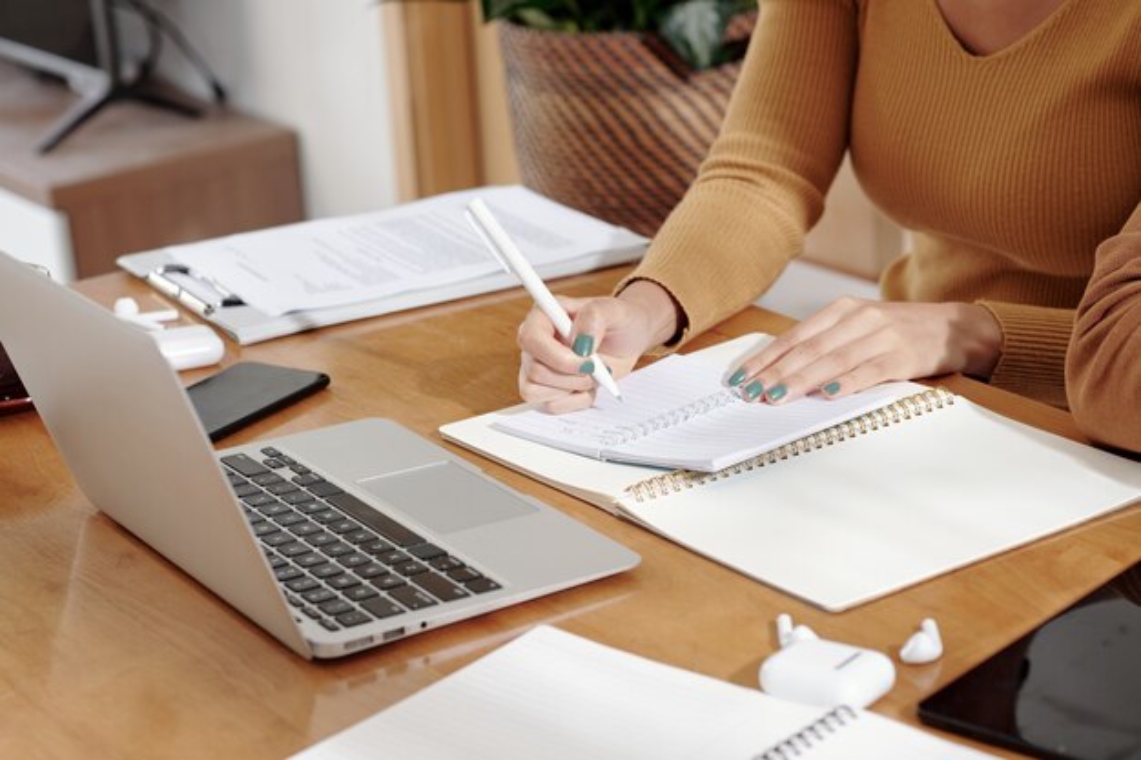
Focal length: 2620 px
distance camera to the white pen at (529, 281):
142.7 cm.
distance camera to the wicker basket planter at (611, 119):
241.5 cm.
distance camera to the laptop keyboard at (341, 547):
125.2 cm.
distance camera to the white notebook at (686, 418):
139.5 cm.
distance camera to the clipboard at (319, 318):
157.0 cm.
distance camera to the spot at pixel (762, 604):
122.4 cm.
